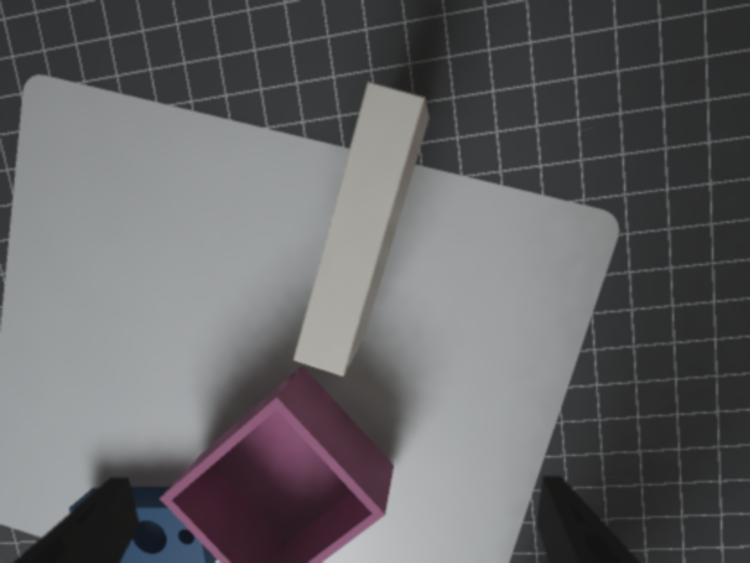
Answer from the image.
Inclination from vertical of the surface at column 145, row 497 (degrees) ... 0
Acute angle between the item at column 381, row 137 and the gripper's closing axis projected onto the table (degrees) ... 73
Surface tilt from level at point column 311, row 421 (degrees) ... 89
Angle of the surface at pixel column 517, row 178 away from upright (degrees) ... 90
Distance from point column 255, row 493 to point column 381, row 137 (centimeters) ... 28
